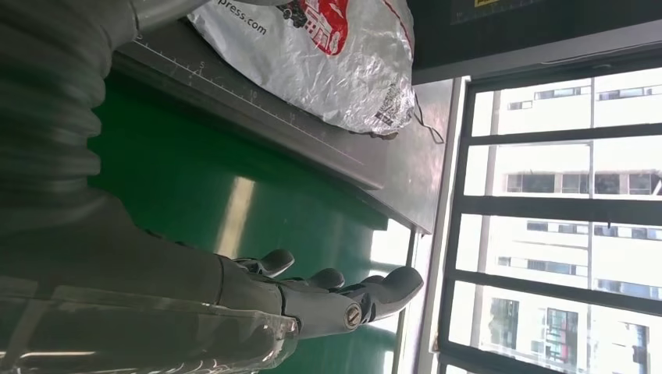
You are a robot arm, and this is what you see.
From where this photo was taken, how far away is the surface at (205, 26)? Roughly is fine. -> 0.20 meters
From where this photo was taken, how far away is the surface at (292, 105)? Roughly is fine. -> 0.27 meters
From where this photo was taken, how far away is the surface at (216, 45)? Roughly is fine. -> 0.21 meters
